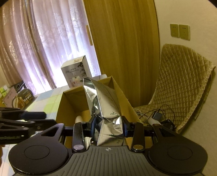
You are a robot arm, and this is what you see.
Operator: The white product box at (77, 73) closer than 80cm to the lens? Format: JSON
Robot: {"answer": true}
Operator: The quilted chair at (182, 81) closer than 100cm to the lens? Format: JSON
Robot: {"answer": true}
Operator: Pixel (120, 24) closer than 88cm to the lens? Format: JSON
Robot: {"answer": true}
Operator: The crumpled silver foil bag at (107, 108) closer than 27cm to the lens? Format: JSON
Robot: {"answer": true}
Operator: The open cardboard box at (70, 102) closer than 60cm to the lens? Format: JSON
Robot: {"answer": true}
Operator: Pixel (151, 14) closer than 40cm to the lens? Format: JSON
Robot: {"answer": false}
